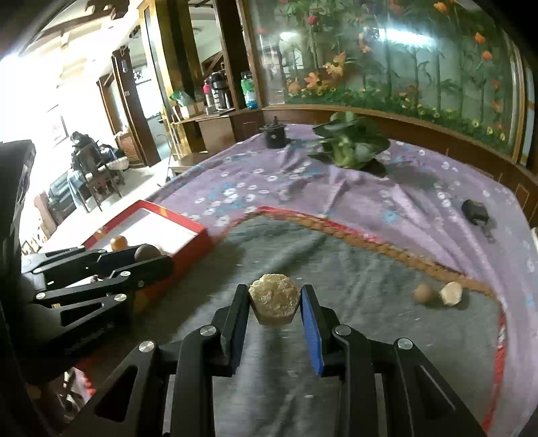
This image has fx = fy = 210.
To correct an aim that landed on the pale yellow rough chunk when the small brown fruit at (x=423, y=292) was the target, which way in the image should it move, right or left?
Right
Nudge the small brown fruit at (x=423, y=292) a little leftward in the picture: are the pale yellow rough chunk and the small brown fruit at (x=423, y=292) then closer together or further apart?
Closer together
